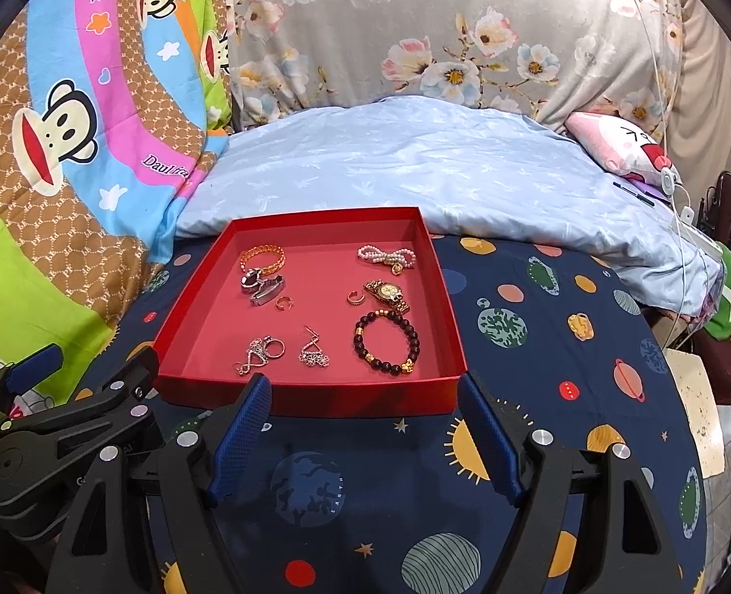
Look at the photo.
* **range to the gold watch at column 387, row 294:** 11.2 inches
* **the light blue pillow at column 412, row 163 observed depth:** 20.1 inches
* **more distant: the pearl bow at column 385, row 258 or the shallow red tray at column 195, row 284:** The pearl bow
